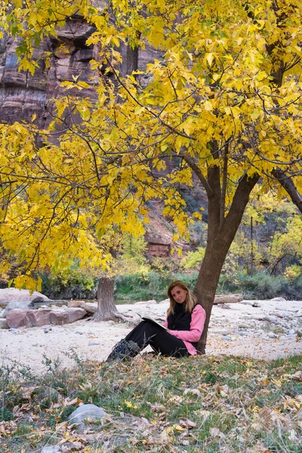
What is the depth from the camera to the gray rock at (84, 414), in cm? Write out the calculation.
Opposite edges: (67, 420), (105, 412)
Real span across the view ≈ 24.0 cm
Span in the image = √((105 - 67)² + (420 - 412)²) = 39 px
Focal length ≈ 420 px
Depth = focal length × real span / span in the image = 420 × 24.0 / 39 = 258.5 cm
